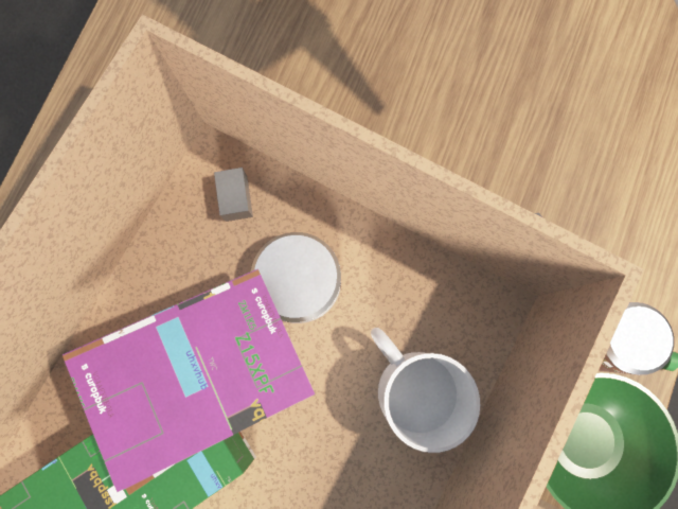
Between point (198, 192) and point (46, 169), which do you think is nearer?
point (46, 169)

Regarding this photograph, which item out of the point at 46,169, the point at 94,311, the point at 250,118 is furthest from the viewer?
the point at 94,311

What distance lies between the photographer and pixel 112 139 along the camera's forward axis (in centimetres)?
42.1

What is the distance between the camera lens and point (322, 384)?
0.512 metres

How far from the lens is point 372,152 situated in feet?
1.275

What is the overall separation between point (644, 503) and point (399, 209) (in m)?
0.333

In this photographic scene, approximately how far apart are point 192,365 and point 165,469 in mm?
86

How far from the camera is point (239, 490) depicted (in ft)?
1.631

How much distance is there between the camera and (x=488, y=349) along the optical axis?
517 millimetres

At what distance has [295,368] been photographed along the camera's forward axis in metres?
0.452

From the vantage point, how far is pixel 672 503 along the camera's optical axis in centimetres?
128.0

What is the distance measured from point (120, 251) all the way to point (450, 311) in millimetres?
330

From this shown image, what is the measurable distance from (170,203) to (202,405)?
21.4 centimetres

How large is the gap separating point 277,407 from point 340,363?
92 millimetres

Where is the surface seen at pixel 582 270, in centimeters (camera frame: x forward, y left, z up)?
(39.5, -18.0, -1.2)

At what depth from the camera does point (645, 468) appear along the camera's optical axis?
48.2 cm

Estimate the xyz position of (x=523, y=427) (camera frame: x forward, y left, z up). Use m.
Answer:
(0.393, -0.136, -0.127)

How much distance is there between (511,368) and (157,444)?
313 mm

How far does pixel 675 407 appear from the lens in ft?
4.319

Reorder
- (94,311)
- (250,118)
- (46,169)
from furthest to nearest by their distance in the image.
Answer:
(94,311) > (250,118) > (46,169)

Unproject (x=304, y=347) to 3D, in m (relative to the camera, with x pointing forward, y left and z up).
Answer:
(0.518, 0.033, -0.090)

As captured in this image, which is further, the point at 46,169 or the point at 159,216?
the point at 159,216

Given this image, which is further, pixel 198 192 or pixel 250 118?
pixel 198 192
